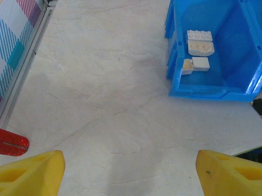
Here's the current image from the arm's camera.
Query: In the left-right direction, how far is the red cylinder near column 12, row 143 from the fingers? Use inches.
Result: Roughly 7.9 inches left.
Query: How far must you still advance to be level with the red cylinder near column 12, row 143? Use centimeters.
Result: Approx. 14.5 centimeters.
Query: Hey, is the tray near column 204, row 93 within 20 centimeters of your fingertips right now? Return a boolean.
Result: false
